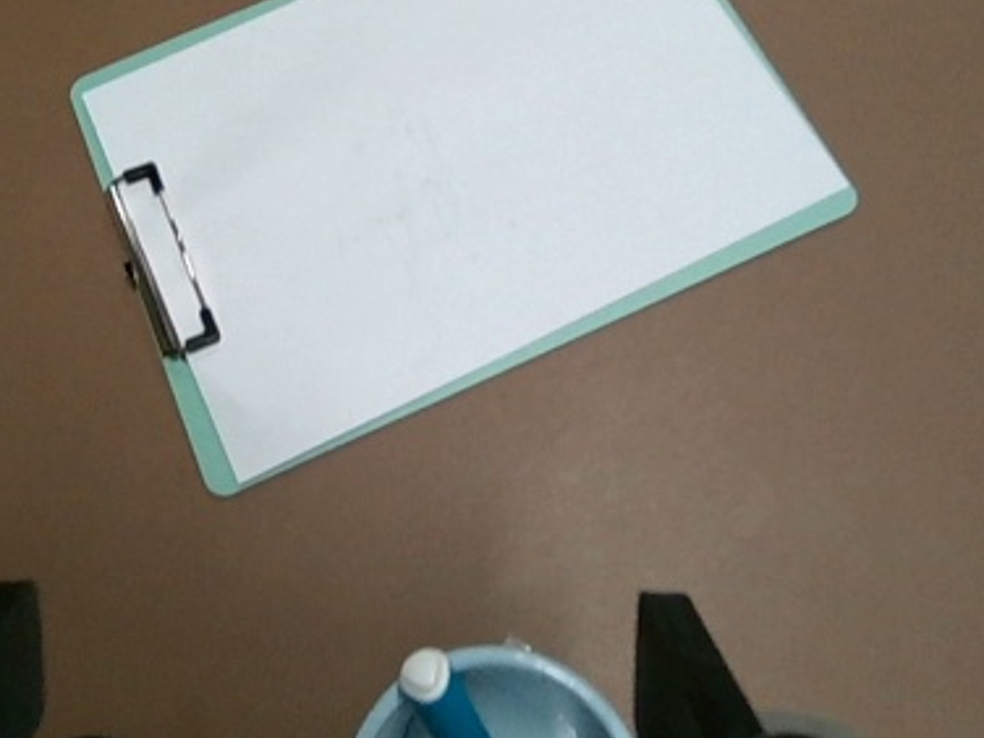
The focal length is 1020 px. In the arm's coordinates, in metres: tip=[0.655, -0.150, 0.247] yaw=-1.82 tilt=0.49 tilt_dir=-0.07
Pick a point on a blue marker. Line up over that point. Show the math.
Blue marker: at (427, 684)
Spot straight below the gripper: (445, 626)
Gap right in the image: about 0.002 m
Gap up in the image: about -0.016 m
Image right, in the arm's axes = (cos(yaw), sin(yaw)) = (cos(-1.82), sin(-1.82)) = (-0.247, -0.969)
Image up, in the arm's axes = (-sin(yaw), cos(yaw)) = (0.969, -0.247)
Move = gap right * image right + gap up * image up = 0.002 * (-0.247, -0.969) + (-0.016) * (0.969, -0.247) = (-0.016, 0.002) m
Goal = tip + move = (0.655, -0.150) + (-0.016, 0.002) = (0.639, -0.148) m
Length of the move = sqrt((-0.016)^2 + 0.002^2) = 0.016 m
Lined up before the move (within 0.02 m)? 0.016 < 0.02, so yes
